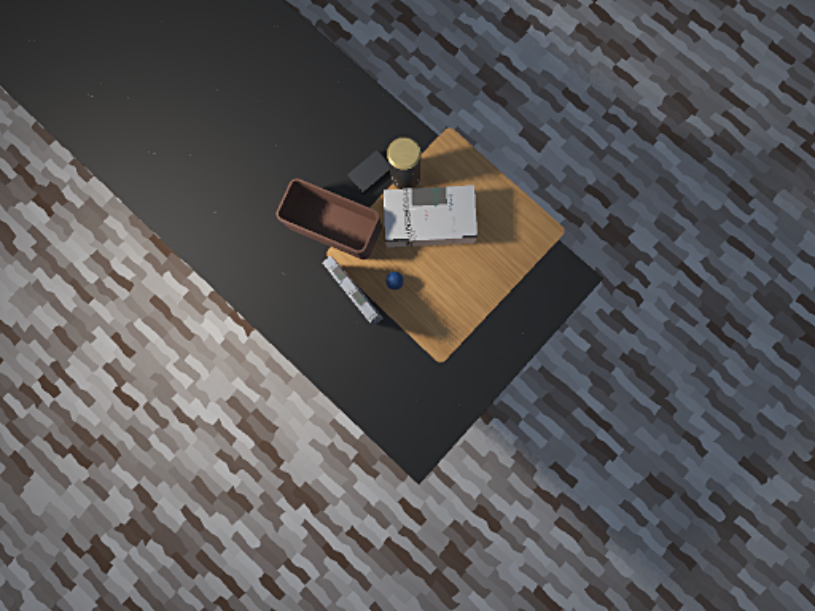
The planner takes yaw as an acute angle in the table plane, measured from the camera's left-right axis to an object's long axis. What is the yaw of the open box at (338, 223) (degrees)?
23°
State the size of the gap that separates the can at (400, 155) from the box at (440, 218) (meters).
0.014m
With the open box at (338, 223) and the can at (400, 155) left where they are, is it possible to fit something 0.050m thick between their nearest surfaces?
yes
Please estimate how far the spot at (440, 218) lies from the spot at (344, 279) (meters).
0.240m
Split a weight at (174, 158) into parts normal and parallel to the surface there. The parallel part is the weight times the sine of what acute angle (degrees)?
0°
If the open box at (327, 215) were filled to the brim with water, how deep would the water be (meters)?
0.072m
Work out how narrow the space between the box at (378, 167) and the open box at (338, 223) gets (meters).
0.043m
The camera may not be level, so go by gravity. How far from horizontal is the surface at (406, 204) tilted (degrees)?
0°
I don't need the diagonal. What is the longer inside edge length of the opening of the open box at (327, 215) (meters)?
0.193m
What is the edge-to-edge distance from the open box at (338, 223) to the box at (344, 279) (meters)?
0.029m
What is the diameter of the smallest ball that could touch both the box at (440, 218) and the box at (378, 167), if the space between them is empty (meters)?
0.038m
